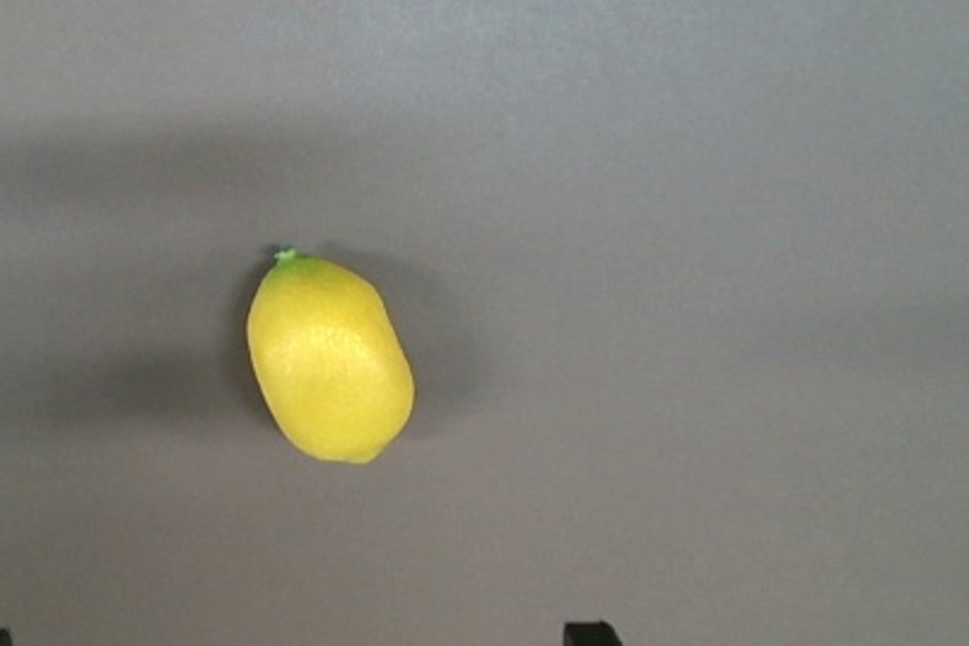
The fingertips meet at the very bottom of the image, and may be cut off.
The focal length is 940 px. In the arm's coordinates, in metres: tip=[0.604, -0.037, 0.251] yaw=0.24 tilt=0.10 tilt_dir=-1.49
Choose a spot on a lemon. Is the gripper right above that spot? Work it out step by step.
Lemon: pixel (333, 372)
Going straight down, the gripper lands at: (328, 340)
Offset right in the picture ≈ 0.001 m
Offset up in the picture ≈ -0.012 m
Picture right, in the arm's axes = (cos(yaw), sin(yaw)) = (cos(0.24), sin(0.24)) = (0.971, 0.238)
Picture up, in the arm's axes = (-sin(yaw), cos(yaw)) = (-0.238, 0.971)
Move = offset right × picture right + offset up × picture up = 0.001 × (0.971, 0.238) + (-0.012) × (-0.238, 0.971) = (0.004, -0.011) m
New position = tip + move = (0.604, -0.037) + (0.004, -0.011) = (0.608, -0.048) m
Length of the move = √(0.004² + (-0.011)²) = 0.012 m
Lined up (within 0.02 m)? 0.012 < 0.02, so yes
